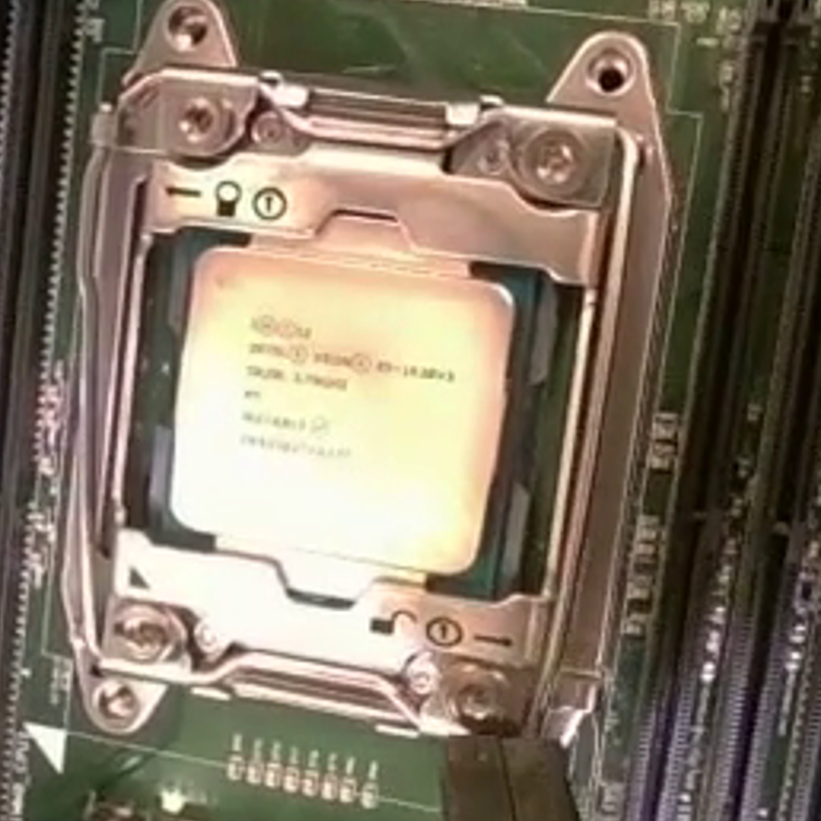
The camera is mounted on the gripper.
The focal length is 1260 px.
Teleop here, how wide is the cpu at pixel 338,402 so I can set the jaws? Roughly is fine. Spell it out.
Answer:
Four centimetres.
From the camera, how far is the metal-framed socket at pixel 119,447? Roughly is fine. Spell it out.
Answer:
Seventeen centimetres.
